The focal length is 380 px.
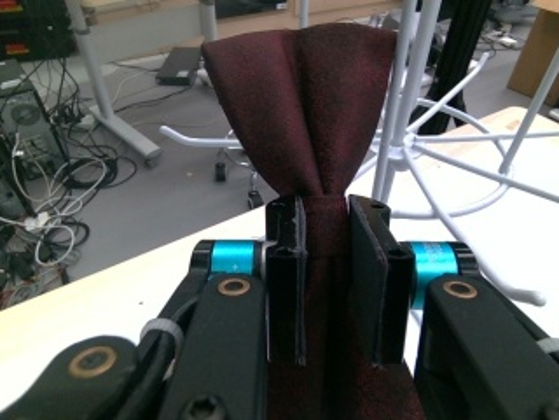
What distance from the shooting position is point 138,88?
2.076m

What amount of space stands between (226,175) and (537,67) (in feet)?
6.091

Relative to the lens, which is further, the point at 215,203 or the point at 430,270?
the point at 215,203

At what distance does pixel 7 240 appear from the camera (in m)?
1.229

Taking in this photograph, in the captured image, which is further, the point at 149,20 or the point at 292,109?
the point at 149,20

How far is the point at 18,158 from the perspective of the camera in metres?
1.342

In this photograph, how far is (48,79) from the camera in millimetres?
2053

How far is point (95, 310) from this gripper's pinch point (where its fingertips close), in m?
0.314

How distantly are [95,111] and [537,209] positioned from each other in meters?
1.837

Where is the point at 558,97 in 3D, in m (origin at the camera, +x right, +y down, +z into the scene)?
(1.527, -0.618, 2.024)

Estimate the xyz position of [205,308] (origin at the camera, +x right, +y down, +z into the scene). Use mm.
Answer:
(-13, 17, 64)

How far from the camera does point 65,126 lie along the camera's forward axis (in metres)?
1.718

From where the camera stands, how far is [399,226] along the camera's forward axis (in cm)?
41.8

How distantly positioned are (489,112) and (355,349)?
91.88 inches

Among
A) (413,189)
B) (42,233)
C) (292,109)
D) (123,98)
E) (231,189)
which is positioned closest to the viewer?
(292,109)

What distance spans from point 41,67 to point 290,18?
1.635 metres

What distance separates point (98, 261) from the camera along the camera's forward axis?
1.216 meters

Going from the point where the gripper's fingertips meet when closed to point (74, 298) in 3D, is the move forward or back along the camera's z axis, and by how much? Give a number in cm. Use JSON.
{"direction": "forward", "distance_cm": 25.1}

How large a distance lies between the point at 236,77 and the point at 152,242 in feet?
4.137

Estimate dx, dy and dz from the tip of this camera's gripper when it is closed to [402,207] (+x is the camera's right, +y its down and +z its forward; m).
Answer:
(0.133, -0.011, 0.329)

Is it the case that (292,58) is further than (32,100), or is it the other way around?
(32,100)

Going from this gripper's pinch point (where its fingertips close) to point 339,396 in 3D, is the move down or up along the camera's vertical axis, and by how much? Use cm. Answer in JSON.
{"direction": "down", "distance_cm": 3.7}

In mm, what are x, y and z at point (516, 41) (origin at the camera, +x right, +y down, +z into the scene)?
(1837, -1308, 2875)

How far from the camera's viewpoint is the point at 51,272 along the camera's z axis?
1.169m

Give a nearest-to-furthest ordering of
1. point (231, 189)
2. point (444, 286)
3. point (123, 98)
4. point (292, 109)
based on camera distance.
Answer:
point (444, 286), point (292, 109), point (231, 189), point (123, 98)

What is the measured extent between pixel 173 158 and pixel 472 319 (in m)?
1.645

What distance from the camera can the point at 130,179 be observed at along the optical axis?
1513 millimetres
